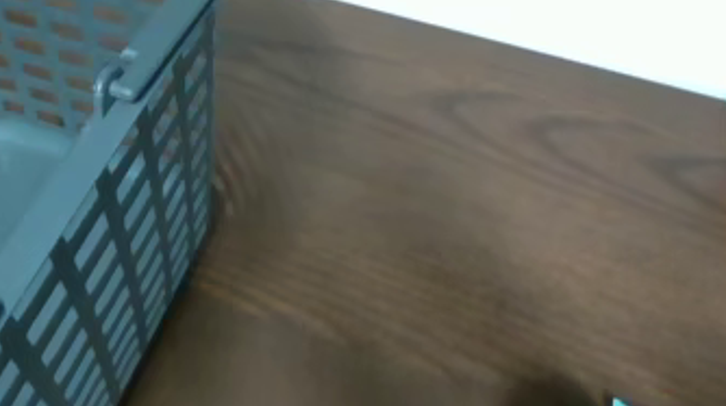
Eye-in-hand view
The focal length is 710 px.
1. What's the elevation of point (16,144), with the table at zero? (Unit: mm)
27 mm.
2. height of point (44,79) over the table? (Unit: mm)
94 mm.
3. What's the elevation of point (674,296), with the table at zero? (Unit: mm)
0 mm.
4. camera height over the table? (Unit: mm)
469 mm.
